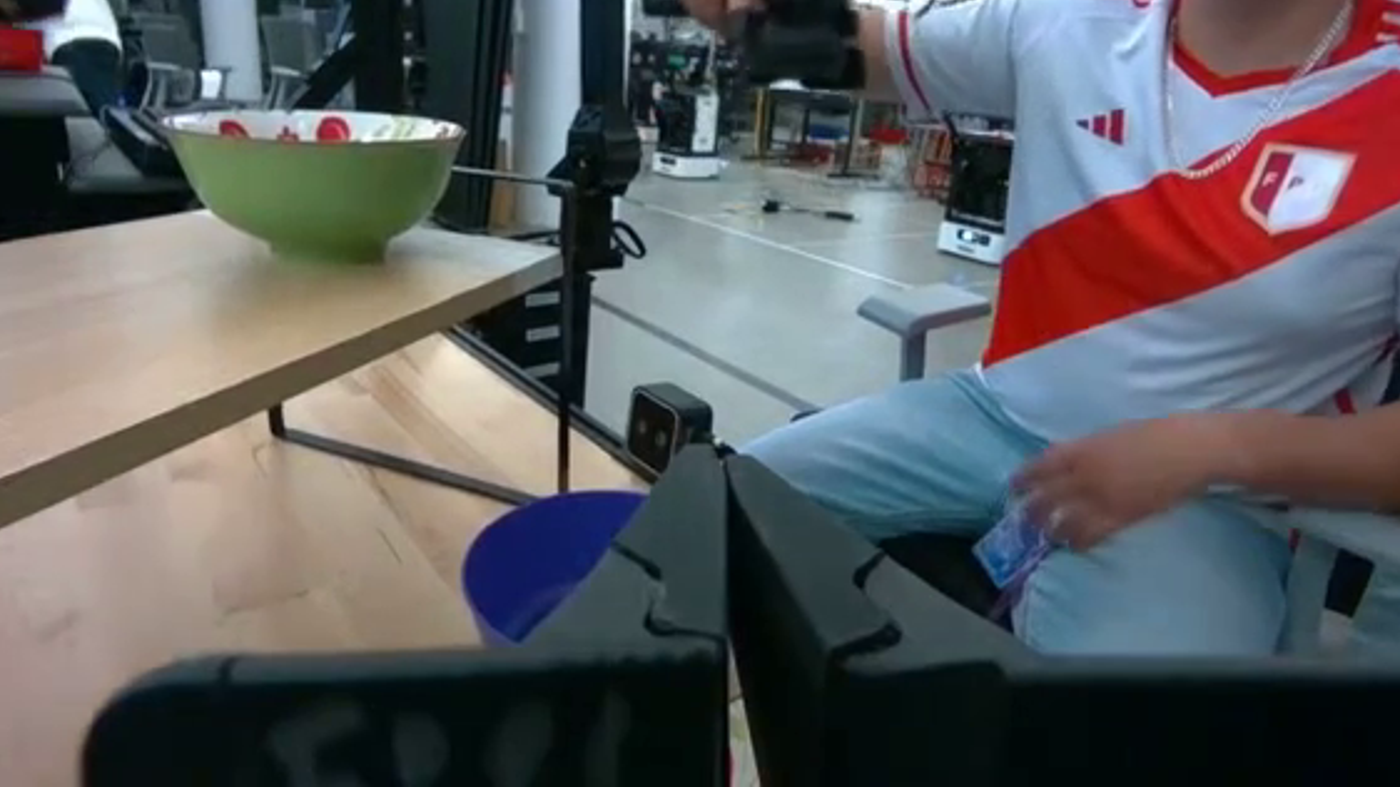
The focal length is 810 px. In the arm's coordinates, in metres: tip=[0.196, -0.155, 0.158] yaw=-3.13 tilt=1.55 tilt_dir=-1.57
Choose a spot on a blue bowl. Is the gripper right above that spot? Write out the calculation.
Blue bowl: at (536, 551)
Spot straight below the gripper: (691, 762)
Error right in the picture ≈ -0.047 m
Error up in the picture ≈ 0.194 m
Picture right, in the arm's axes = (cos(yaw), sin(yaw)) = (cos(-3.13), sin(-3.13)) = (-1.000, -0.012)
Picture up, in the arm's axes = (-sin(yaw), cos(yaw)) = (0.012, -1.000)
Move = error right × picture right + error up × picture up = -0.047 × (-1.000, -0.012) + 0.194 × (0.012, -1.000) = (0.049, -0.193) m
Goal = tip + move = (0.196, -0.155) + (0.049, -0.193) = (0.245, -0.348) m
Distance to move = √(0.049² + (-0.193)²) = 0.199 m
Lined up (within 0.02 m)? 0.199 ≥ 0.02, so no
